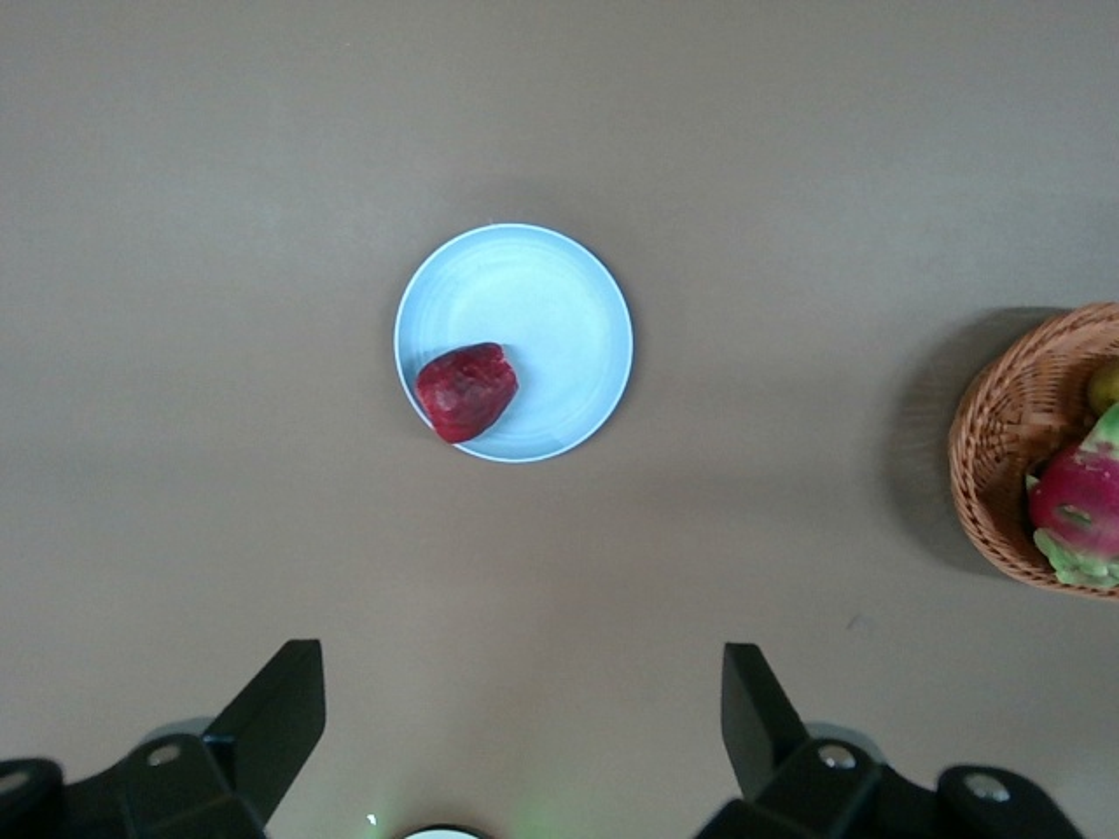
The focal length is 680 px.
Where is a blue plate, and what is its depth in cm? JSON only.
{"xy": [518, 287], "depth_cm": 57.8}
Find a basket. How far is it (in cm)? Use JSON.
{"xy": [1023, 409], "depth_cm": 58.7}
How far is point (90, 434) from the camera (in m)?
0.613
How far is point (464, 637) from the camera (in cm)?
65.2
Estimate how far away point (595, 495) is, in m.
0.621
